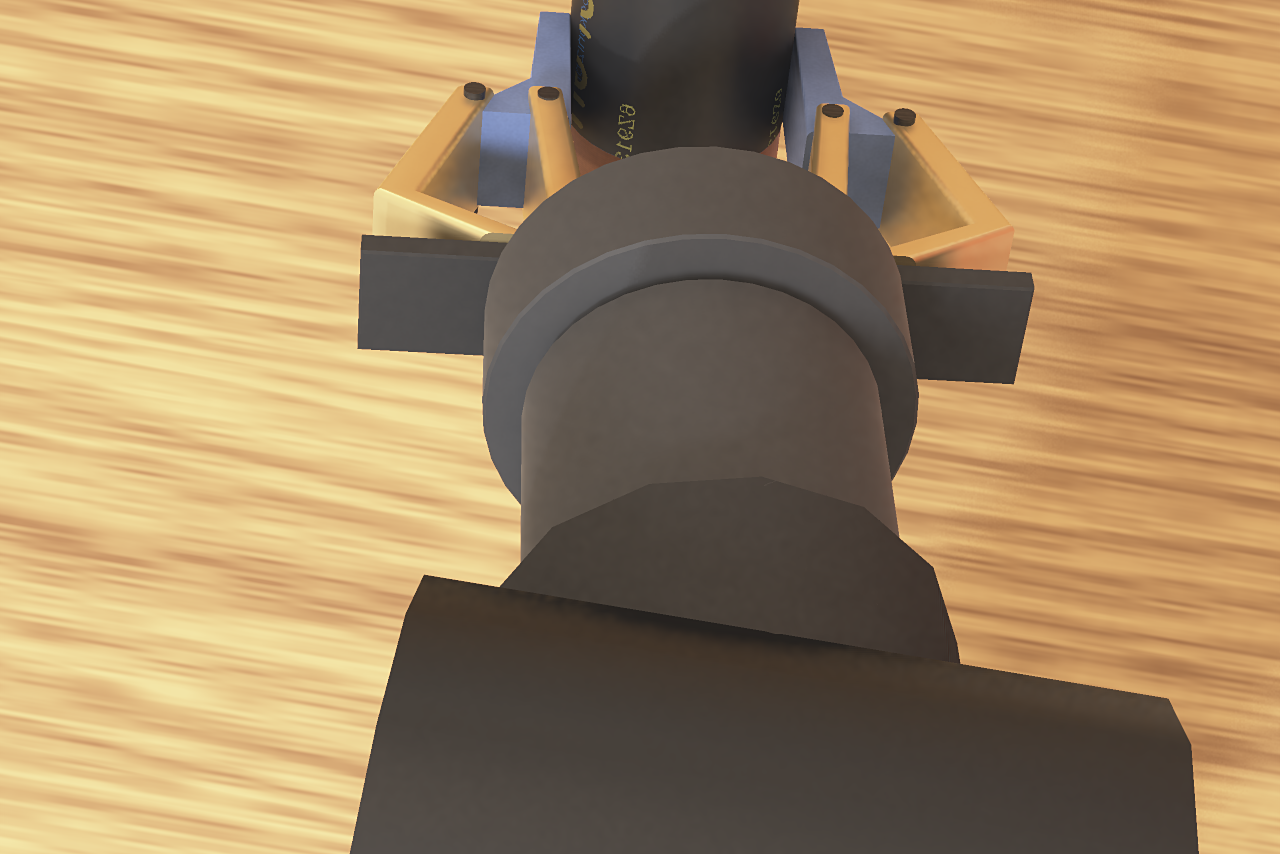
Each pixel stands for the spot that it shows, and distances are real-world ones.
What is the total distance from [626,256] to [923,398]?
0.299 m

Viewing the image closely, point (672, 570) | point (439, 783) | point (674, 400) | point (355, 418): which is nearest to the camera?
point (439, 783)

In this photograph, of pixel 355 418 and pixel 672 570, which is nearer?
pixel 672 570

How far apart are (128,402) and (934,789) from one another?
44.7 centimetres

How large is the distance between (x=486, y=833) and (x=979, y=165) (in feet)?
1.479

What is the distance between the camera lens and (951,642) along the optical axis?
0.474 metres

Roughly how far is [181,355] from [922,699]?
0.429 meters

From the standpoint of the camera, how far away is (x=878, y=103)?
2.641 feet

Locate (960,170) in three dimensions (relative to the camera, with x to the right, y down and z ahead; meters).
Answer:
(0.065, -0.052, 0.584)

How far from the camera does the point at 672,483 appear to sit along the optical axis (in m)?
0.462

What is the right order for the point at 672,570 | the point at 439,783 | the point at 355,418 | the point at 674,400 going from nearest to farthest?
1. the point at 439,783
2. the point at 672,570
3. the point at 674,400
4. the point at 355,418

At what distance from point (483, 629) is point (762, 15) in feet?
0.744

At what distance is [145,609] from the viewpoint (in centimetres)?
80.0

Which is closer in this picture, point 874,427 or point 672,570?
point 672,570

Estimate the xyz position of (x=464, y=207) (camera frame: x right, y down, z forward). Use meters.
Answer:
(-0.036, -0.045, 0.595)

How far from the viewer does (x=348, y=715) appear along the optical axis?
2.619ft

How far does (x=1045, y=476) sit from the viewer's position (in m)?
0.801

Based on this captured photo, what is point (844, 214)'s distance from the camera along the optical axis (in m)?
0.535

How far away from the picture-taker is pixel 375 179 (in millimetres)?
804

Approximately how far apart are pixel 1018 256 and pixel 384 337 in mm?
289

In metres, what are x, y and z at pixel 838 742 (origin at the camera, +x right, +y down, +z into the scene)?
(0.028, 0.044, 0.402)

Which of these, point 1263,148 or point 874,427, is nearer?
point 874,427

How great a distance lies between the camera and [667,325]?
505mm
